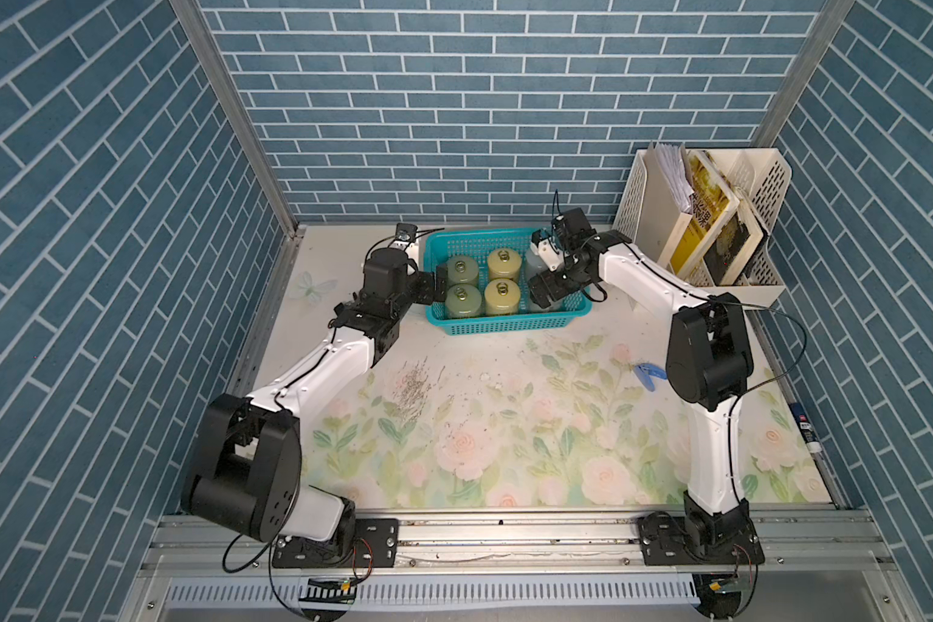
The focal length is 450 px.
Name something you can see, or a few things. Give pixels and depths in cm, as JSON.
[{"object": "yellow cover book", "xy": [714, 199], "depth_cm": 94.6}, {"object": "dark cover book", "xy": [740, 234], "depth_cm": 95.4}]
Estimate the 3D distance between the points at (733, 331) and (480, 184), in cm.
74.7
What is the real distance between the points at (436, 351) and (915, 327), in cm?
84.2
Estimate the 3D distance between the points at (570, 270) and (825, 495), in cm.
61.8
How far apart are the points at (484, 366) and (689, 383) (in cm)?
48.6
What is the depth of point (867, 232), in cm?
78.6
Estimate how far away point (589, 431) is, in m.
0.879
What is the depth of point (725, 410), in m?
0.591
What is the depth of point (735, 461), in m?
0.625
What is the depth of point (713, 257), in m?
1.078
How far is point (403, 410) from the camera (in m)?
0.903
